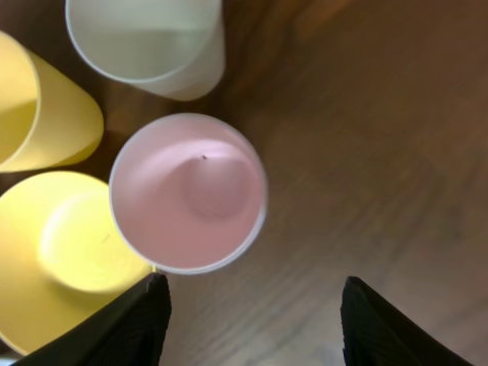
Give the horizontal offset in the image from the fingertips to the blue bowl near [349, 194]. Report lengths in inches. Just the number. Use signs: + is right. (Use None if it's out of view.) None
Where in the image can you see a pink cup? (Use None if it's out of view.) [187, 193]
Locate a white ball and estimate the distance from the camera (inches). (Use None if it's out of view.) None
